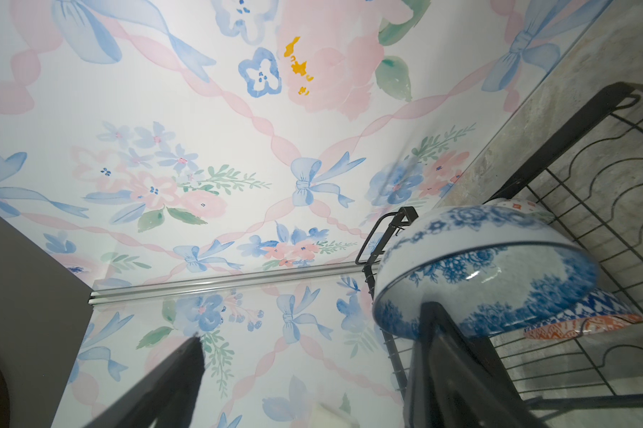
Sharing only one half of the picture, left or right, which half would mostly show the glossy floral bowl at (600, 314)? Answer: right
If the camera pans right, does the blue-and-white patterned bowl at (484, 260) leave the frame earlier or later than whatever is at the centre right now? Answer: later
